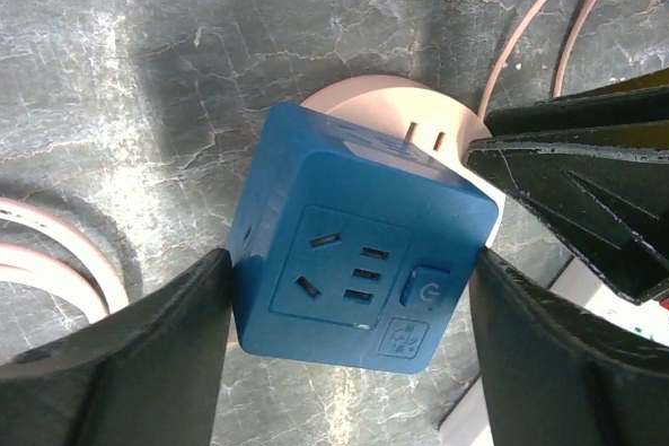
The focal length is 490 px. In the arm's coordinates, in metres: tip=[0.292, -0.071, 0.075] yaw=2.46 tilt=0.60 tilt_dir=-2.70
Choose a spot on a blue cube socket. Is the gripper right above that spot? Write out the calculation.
Blue cube socket: at (362, 227)
Spot straight below the gripper: (351, 259)
Gap right in the image ≈ -0.003 m
Gap up in the image ≈ 0.020 m
Image right, in the arm's axes = (cos(yaw), sin(yaw)) = (cos(2.46), sin(2.46)) = (-0.777, 0.630)
Image up, in the arm's axes = (-sin(yaw), cos(yaw)) = (-0.630, -0.777)
Move = gap right × image right + gap up × image up = -0.003 × (-0.777, 0.630) + 0.020 × (-0.630, -0.777) = (-0.010, -0.017) m
New position = tip + move = (0.292, -0.071) + (-0.010, -0.017) = (0.282, -0.088) m
Distance to move = √((-0.010)² + (-0.017)²) = 0.01972 m
Lined up (within 0.02 m)? 0.01972 < 0.02, so yes
